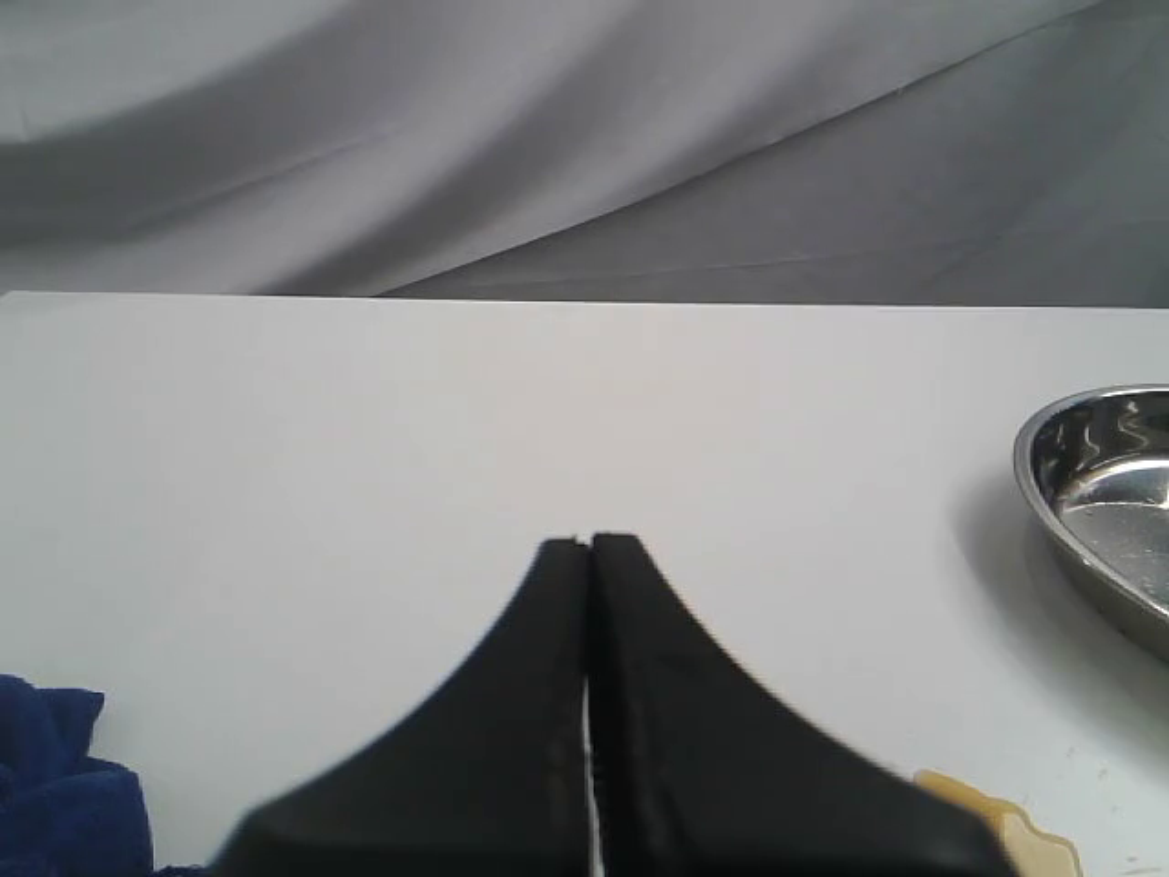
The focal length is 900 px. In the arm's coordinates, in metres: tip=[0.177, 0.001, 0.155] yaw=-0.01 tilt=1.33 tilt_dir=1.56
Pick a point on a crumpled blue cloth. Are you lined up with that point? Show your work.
Crumpled blue cloth: pixel (57, 775)
Spot straight below the gripper: below the image
Gap right in the image ≈ -0.174 m
Gap up in the image ≈ 0.096 m
Image right, in the arm's axes = (cos(yaw), sin(yaw)) = (cos(-0.01), sin(-0.01)) = (1.000, -0.010)
Image up, in the arm's axes = (-sin(yaw), cos(yaw)) = (0.010, 1.000)
Move = gap right × image right + gap up × image up = -0.174 × (1.000, -0.010) + 0.096 × (0.010, 1.000) = (-0.173, 0.098) m
Target = tip + move = (0.177, 0.001) + (-0.173, 0.098) = (0.004, 0.099) m
Distance to move = √((-0.173)² + 0.098²) = 0.199 m
Lined up (within 0.02 m)? 0.199 ≥ 0.02, so no
